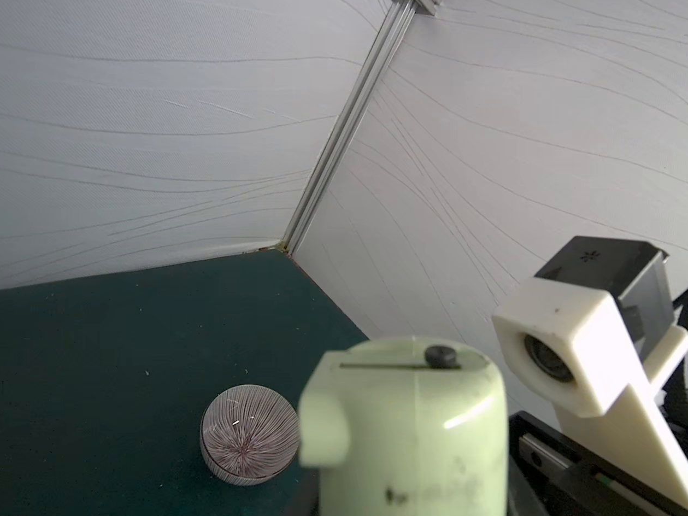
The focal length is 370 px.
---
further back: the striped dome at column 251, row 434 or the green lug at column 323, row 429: The striped dome
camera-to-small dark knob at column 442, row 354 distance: 7.1 cm
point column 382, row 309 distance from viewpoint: 81.7 cm
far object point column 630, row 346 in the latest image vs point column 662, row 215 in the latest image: Point column 662, row 215 in the latest image
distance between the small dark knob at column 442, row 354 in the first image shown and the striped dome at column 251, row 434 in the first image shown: 47.1 cm
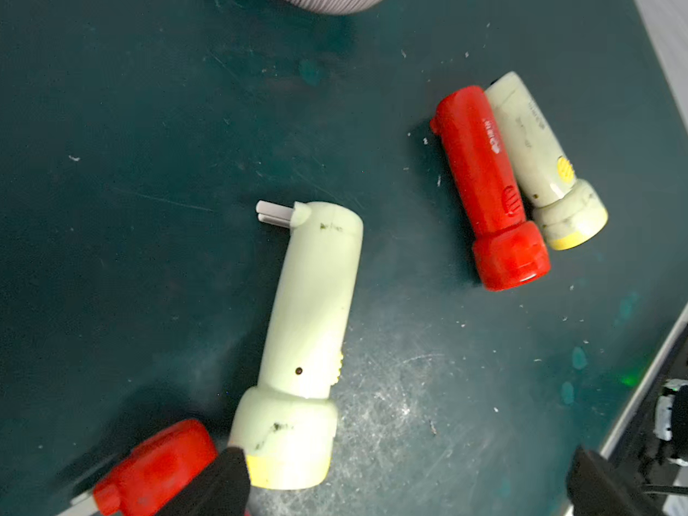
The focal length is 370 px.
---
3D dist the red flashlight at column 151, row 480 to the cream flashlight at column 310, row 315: 8.2 cm
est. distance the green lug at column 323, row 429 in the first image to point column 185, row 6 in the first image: 53.7 cm
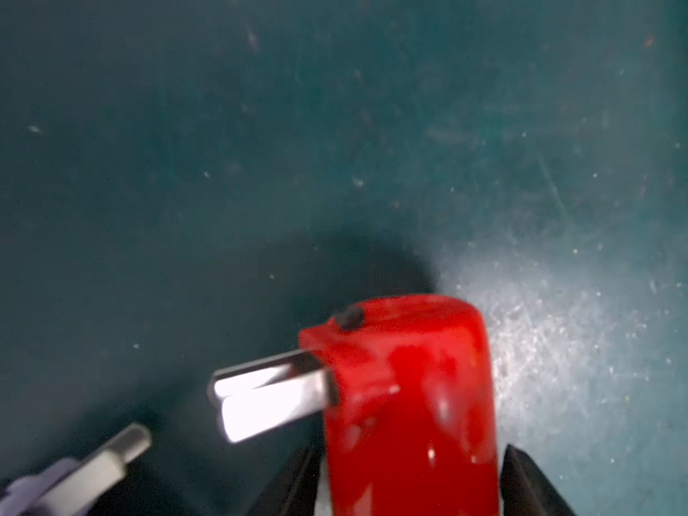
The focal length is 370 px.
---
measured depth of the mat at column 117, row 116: 9.3 cm
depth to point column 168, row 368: 10.0 cm
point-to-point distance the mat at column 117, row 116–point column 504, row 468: 12.0 cm
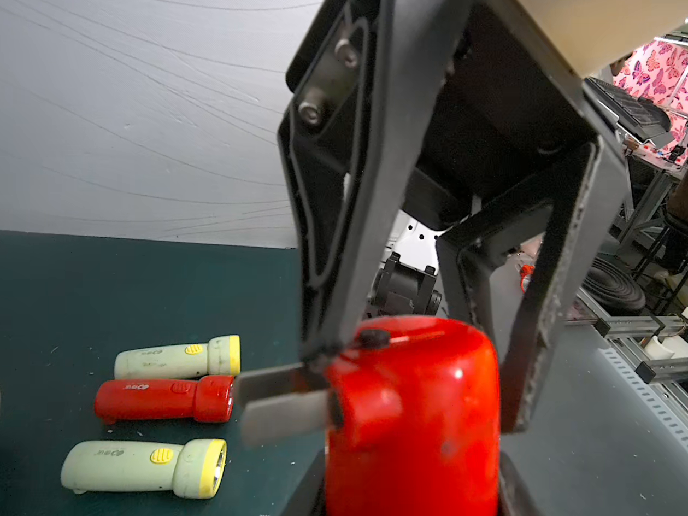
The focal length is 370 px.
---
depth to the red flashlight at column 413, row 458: 6.2 cm
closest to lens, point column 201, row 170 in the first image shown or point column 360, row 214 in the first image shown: Point column 201, row 170 in the first image shown
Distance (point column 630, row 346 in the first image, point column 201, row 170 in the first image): 63.8 cm
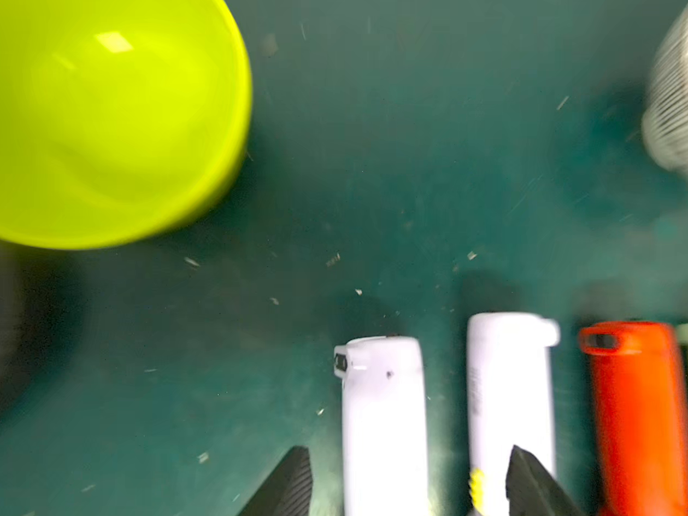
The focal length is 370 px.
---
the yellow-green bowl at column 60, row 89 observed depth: 18.3 cm
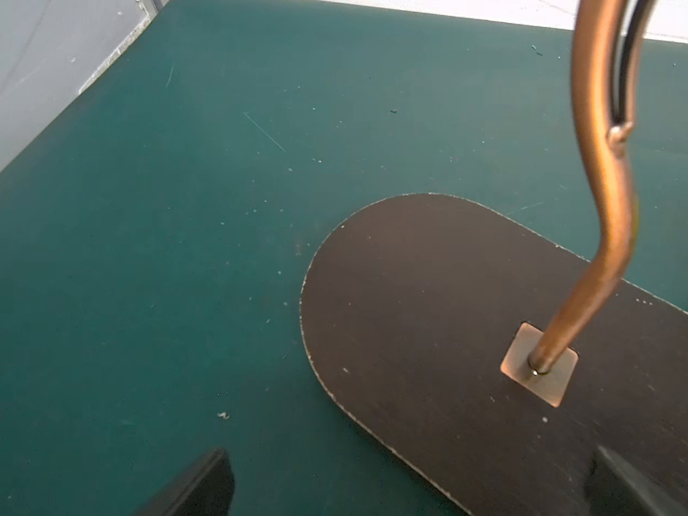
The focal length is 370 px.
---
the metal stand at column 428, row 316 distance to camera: 16.0 cm
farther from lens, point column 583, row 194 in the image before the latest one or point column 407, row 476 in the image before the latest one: Point column 583, row 194 in the image before the latest one
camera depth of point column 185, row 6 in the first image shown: 47.3 cm
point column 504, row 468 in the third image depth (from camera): 8.6 cm
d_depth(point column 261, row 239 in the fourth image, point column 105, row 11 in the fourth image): 21.6 cm
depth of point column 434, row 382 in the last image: 14.2 cm
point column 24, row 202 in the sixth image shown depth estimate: 24.5 cm
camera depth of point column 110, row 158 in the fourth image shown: 66.2 cm
